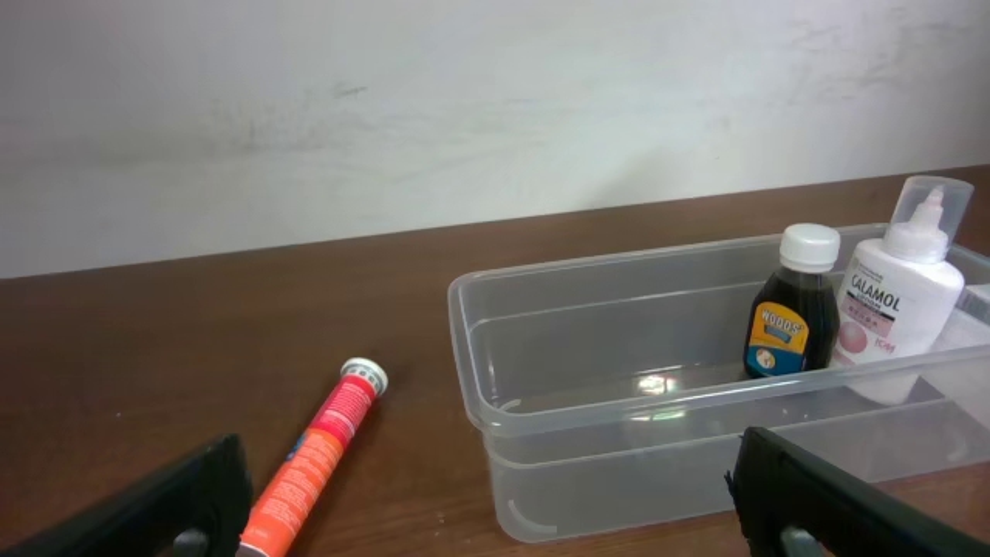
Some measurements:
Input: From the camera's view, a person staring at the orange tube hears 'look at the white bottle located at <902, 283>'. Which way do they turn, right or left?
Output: right
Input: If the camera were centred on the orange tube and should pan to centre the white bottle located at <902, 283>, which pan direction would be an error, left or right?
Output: left
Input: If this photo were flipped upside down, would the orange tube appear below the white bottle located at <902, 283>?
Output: no
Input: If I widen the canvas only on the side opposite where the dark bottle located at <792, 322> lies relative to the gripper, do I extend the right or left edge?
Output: left
